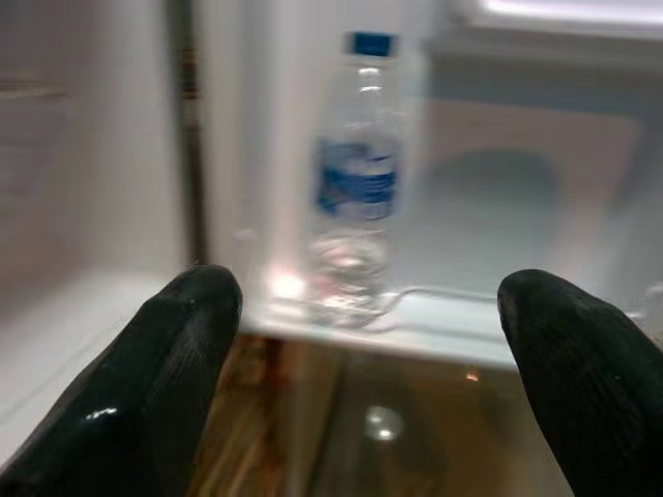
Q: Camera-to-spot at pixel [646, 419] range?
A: That's 0.057 m.
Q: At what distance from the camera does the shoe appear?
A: I can't see the shoe here.
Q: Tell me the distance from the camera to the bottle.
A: The depth is 0.307 m.
